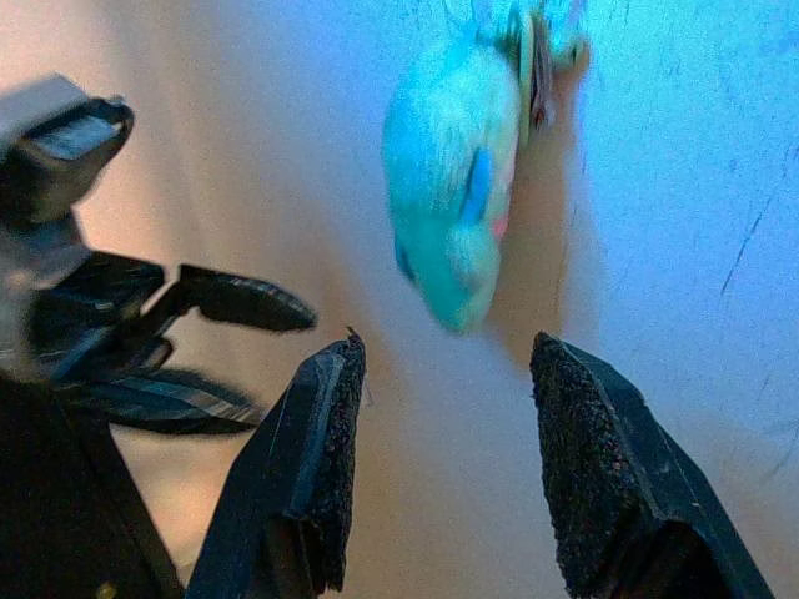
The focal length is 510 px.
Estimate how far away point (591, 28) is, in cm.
15.5
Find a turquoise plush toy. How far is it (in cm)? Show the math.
Position in the image: (465, 106)
Endpoints: (384, 125), (513, 173)
Size in pixels = sqrt((513 - 384)^2 + (173 - 125)^2) = 138 px
Physical size ≈ 4.5 cm
Depth = focal length * physical size / size in pixels = 510 * 4.5 / 138 = 16.6 cm
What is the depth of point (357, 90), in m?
0.259
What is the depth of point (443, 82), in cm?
15.7
